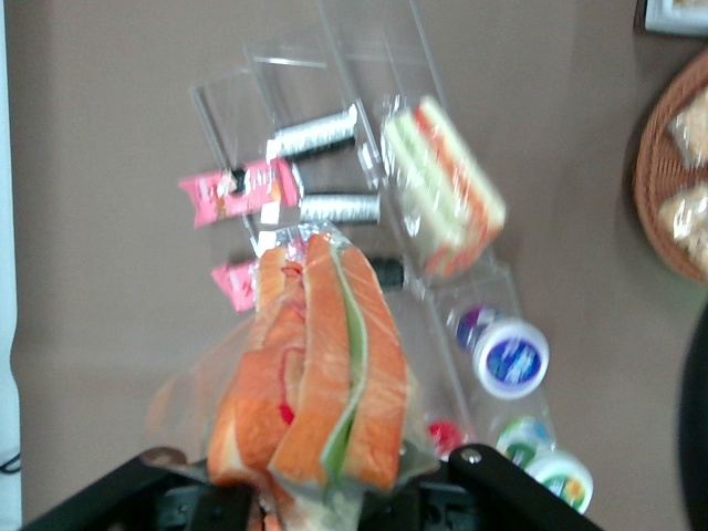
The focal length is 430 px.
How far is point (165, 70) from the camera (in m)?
0.507
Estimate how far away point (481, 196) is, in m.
0.299
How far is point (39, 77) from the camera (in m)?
0.507
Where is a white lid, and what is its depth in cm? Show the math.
Location: (510, 360)
Opposite edges: (493, 393), (528, 323)
Apparent size = √((528 − 493)² + (393 − 323)²) = 78 px
Real size ≈ 6.2 cm
Distance = focal length × real size / apparent size = 430 × 6.2 / 78 = 34.2 cm
